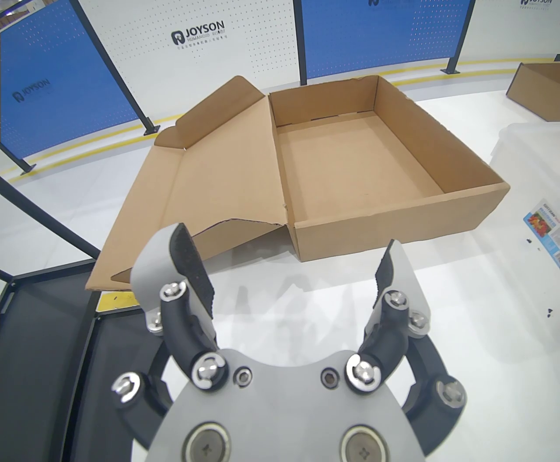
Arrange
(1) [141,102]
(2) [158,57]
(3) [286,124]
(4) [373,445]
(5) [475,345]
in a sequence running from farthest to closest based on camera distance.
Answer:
(1) [141,102] → (2) [158,57] → (3) [286,124] → (5) [475,345] → (4) [373,445]

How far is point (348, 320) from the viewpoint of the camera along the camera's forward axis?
0.676 ft

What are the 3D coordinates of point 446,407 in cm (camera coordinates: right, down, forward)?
(5.3, 5.5, 5.9)

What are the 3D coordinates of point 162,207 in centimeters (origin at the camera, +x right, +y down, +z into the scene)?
(-19.2, -4.0, 34.5)

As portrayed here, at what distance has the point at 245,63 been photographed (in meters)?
1.517

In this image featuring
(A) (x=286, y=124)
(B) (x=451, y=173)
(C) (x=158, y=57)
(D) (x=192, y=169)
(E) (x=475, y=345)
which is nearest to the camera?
(E) (x=475, y=345)

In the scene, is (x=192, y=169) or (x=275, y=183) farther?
(x=192, y=169)

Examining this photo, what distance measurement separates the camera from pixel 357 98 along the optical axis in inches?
15.84

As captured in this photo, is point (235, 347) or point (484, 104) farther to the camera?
point (484, 104)

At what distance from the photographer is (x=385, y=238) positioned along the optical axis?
8.96 inches

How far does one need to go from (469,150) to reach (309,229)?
20.5 cm

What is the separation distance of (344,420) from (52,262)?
60.15 inches

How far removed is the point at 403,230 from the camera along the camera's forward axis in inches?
8.61

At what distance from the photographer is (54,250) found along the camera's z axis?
106.2 centimetres

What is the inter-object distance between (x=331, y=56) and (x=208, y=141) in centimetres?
173.9

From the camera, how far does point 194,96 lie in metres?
1.634

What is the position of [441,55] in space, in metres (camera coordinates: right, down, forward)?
(1.409, -1.521, 1.635)

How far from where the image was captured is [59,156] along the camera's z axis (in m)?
1.699

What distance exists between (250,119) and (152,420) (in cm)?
39.4

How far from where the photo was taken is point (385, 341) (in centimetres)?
6.9

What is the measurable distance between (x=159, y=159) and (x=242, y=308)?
353 mm

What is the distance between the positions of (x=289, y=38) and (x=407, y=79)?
1049 mm

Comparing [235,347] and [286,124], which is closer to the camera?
[235,347]
